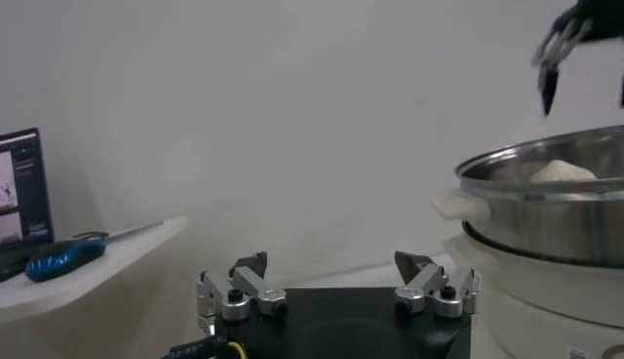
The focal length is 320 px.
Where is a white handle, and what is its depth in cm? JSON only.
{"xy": [455, 205], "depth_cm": 34.1}
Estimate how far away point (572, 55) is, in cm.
59.7
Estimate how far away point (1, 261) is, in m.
0.603
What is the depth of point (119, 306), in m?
0.774
